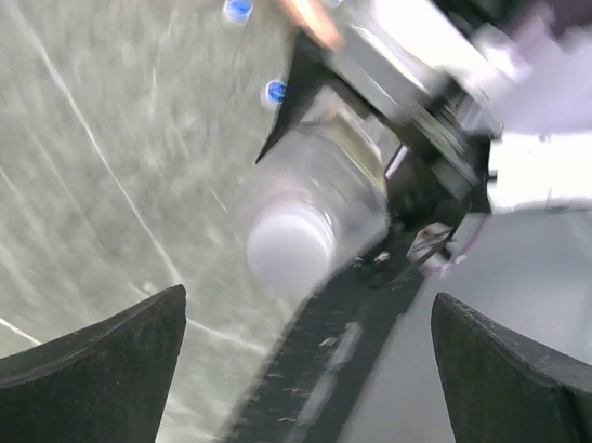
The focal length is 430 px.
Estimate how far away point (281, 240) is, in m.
0.189
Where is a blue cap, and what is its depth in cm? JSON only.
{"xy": [238, 3], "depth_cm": 47.4}
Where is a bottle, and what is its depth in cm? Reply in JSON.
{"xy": [313, 205], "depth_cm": 20.6}
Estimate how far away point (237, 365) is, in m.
0.410
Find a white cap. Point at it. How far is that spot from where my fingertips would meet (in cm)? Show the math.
Where the fingertips would meet: pixel (308, 299), depth ≈ 14.9 cm
White cap: pixel (291, 241), depth ≈ 18.8 cm
Forward = object depth - fingertip depth = 18.8 - 14.9 = 3.9 cm
Right of the fingertips ≈ -0.9 cm
Down from the fingertips ≈ -2.1 cm
Straight-line distance = sqrt(forward^2 + right^2 + down^2) = sqrt(3.9^2 + (-0.9)^2 + (-2.1)^2) = 4.5 cm
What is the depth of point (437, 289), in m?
0.565
